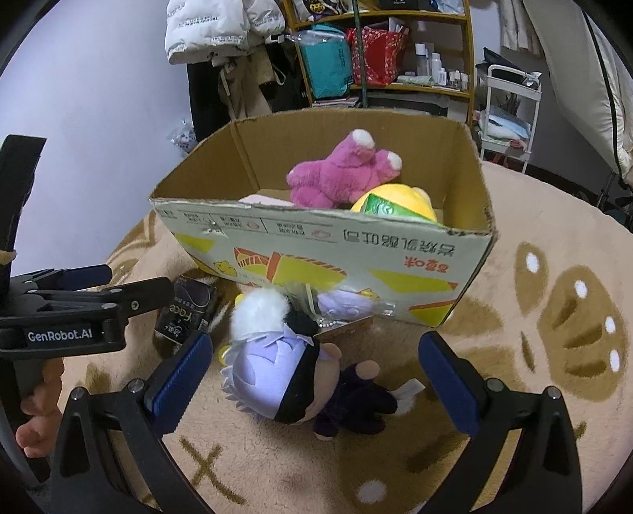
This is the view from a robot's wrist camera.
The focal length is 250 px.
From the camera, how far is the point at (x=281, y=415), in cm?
11.2 cm
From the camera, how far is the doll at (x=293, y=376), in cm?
11.6 cm
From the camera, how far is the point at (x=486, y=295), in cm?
17.9 cm
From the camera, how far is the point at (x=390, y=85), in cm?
75.1 cm
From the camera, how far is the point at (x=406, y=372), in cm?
16.0 cm
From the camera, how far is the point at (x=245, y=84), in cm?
84.2 cm
